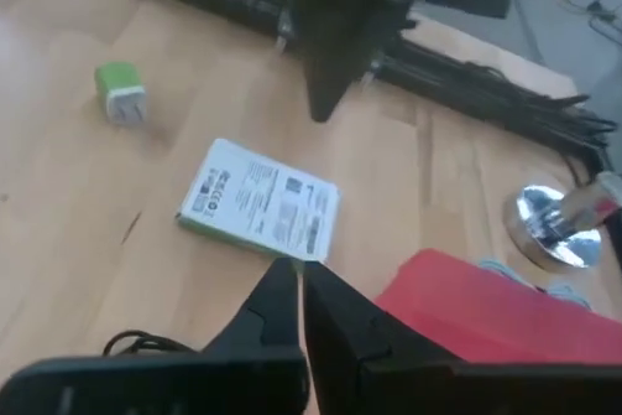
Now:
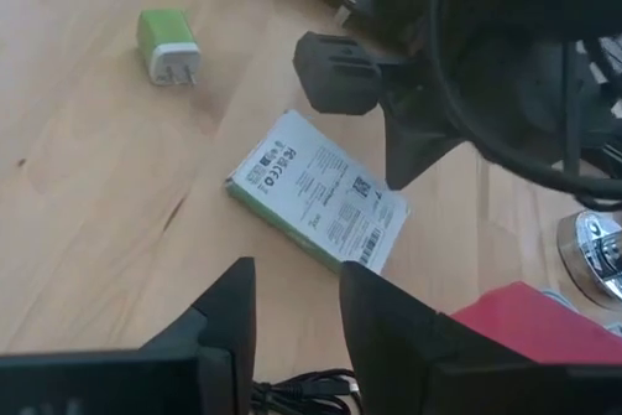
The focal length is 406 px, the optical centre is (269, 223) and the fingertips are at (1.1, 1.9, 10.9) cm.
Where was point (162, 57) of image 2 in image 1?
[113, 100]
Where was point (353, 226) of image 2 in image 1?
[294, 221]
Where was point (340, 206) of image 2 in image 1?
[279, 208]
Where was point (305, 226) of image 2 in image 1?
[252, 234]
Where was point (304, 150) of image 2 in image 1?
[237, 169]
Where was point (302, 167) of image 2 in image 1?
[238, 185]
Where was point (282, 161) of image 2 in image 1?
[219, 185]
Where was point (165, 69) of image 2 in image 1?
[117, 110]
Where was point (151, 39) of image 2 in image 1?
[104, 86]
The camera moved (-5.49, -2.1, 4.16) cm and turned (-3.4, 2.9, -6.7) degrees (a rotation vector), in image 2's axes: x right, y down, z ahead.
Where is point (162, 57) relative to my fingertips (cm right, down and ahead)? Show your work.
In image 1: (113, 100)
Lens distortion: small
Corrected for the turn = (113, 100) rotated by (3.4, -2.9, 6.7) degrees = (103, 51)
Disparity in x = 103 - 162 = -59 px
Pixels from centre = 103 - 269 = -166 px
Depth = (focal length * move right - pixels from centre * move ahead) / disparity = (406 * (-5.49) - (-166) * 4.16) / (-59) = (-2228.94 - (-690.56)) / (-59) = -1538.38 / (-59) = 26.1 cm
Right of the camera = (x - centre x) * depth / focal length = (162 - 269) * 26.1 / 406 = -6.9 cm
Down from the camera = (y - centre y) * depth / focal length = (57 - 223) * 26.1 / 406 = -10.7 cm
From the fingertips = (right, down, depth) - fingertips = (-6.9, -10.7, 26.1) - (1.1, 1.9, 10.9) = (-8.0, -12.6, 15.2) cm
Between the fingers? no
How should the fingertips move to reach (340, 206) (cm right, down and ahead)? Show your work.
In image 1: (279, 208)
Lens distortion: small
Corrected for the turn = (279, 208) rotated by (3.4, -2.9, 6.7) degrees = (262, 184)
Disparity in x = 262 - 340 = -78 px
Pixels from centre = 262 - 269 = -7 px
Depth = (focal length * move right - pixels from centre * move ahead) / disparity = (406 * (-5.49) - (-7) * 4.16) / (-78) = (-2228.94 - (-29.12)) / (-78) = -2199.82 / (-78) = 28.2 cm
Right of the camera = (x - centre x) * depth / focal length = (340 - 269) * 28.2 / 406 = 4.9 cm
Down from the camera = (y - centre y) * depth / focal length = (206 - 223) * 28.2 / 406 = -1.2 cm
From the fingertips = (right, down, depth) - fingertips = (4.9, -1.2, 28.2) - (1.1, 1.9, 10.9) = (3.8, -3.1, 17.3) cm
Between the fingers? no
